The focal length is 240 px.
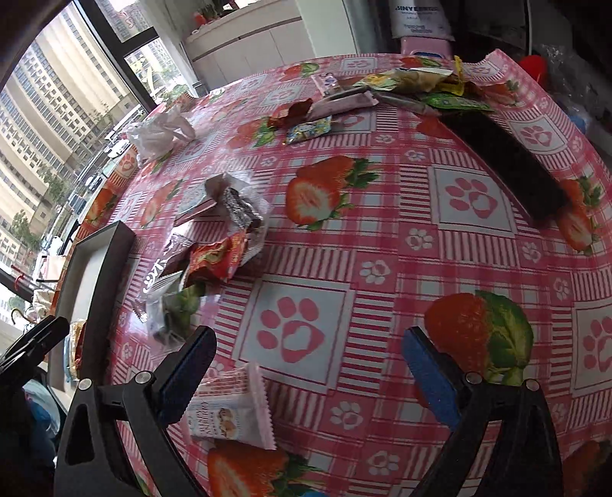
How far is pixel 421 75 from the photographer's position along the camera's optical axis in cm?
21.4

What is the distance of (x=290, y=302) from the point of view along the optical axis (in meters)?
0.157

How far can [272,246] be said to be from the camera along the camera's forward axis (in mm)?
185

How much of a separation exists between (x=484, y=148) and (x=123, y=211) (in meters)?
0.532

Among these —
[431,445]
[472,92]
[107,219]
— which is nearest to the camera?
[431,445]

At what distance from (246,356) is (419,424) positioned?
0.119 m

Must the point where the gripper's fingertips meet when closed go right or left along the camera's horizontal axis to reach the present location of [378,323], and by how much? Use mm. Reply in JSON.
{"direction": "right", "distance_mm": 41}

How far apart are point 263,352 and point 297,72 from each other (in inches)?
20.38

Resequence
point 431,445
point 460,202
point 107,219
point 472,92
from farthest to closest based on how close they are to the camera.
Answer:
point 107,219 → point 472,92 → point 460,202 → point 431,445

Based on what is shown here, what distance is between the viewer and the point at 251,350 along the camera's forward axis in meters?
0.149

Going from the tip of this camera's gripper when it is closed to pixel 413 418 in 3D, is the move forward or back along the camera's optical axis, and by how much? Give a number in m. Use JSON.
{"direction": "back", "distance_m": 0.026}

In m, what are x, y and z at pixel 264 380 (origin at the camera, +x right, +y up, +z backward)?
(-0.029, -0.077, -0.138)

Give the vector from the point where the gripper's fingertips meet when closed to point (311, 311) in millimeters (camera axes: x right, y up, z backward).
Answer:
(1, 5, -22)

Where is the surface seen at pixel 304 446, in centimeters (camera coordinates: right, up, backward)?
(-0.3, -11.2, -11.1)

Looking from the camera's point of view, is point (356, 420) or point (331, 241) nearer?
point (356, 420)

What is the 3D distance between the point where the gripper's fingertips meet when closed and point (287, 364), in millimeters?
33

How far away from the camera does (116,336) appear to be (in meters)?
0.194

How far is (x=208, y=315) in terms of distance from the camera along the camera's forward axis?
173 millimetres

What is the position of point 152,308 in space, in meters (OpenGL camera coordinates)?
(-0.131, -0.039, -0.164)

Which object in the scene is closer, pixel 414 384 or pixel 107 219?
pixel 414 384

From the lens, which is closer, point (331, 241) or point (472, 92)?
point (331, 241)

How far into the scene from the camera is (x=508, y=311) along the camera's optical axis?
109 mm

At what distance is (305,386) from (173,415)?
0.085m

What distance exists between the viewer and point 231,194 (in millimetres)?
207

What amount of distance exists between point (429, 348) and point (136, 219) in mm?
391

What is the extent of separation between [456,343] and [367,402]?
0.207 ft

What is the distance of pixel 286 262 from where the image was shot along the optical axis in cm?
17.4
